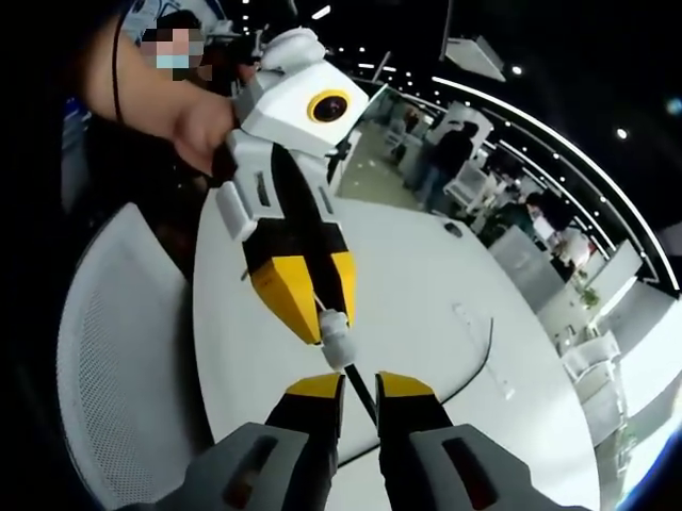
What distance is the spot at pixel (228, 213) from the camera at?
(a) 106 mm (b) 57 mm
a

From where this photo was taken, how far away is the gland @ (334, 339)?
(a) 115 mm (b) 193 mm
a

I want to know how far the spot at pixel (348, 456) is from the camera.
(a) 227 mm (b) 116 mm
a

farther from camera: the spot at pixel (360, 110) than the spot at pixel (405, 194)?
(a) No (b) Yes
a

Not the pixel distance, the real one: how far is the spot at pixel (444, 275) from the gland @ (334, 339)?
(a) 173 mm (b) 1144 mm (c) 325 mm (d) 610 mm
d

Compare the depth of the spot at pixel (493, 226) and the spot at pixel (272, 86). Which is farther?
(a) the spot at pixel (272, 86) (b) the spot at pixel (493, 226)
b

